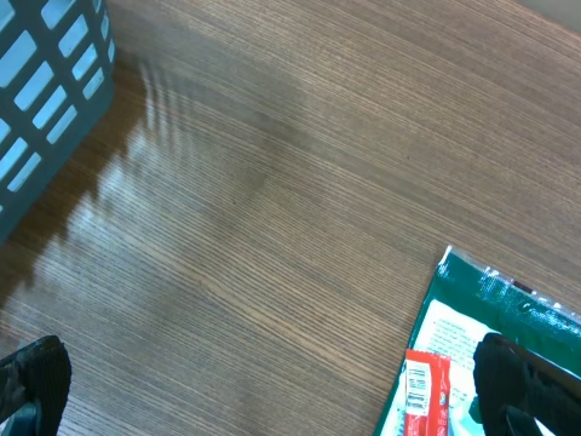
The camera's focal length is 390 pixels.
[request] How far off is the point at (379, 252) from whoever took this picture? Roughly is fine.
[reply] 0.30 metres.
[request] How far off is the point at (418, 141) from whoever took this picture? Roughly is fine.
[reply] 0.33 metres.
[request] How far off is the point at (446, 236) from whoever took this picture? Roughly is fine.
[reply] 0.31 metres.
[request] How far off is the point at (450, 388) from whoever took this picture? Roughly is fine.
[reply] 0.28 metres.
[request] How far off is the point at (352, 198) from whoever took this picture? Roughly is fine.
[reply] 0.31 metres.
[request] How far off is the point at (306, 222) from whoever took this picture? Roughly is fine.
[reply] 0.30 metres.
